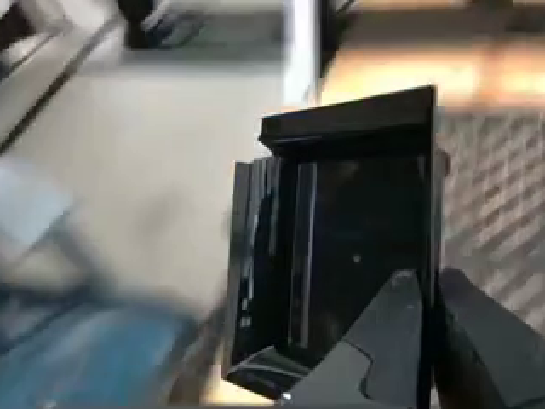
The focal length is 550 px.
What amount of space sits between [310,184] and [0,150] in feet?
7.236

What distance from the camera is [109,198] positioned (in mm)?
1786

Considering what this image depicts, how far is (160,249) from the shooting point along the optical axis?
5.187 feet

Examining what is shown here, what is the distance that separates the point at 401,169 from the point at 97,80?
227.6 cm

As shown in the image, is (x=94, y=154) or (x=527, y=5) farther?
(x=94, y=154)

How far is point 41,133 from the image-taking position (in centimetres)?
212.0

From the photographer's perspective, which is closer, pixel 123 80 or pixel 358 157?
pixel 358 157

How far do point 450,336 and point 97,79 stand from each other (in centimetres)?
233.6

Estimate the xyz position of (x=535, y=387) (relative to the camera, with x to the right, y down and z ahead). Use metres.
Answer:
(0.029, 0.020, 0.057)

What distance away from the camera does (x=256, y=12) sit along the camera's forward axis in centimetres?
67.6

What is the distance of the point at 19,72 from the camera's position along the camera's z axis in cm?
246.2

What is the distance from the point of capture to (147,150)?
1881 mm

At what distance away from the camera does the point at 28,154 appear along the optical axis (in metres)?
2.067

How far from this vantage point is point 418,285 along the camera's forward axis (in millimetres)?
94

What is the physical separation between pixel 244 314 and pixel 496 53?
1.552ft

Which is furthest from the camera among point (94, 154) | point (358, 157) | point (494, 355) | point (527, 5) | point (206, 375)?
point (94, 154)

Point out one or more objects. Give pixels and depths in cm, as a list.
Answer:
- square glossy black mini plate (327, 229): 13.9 cm

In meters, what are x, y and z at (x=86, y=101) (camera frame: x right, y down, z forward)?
(-0.674, -0.381, 2.171)
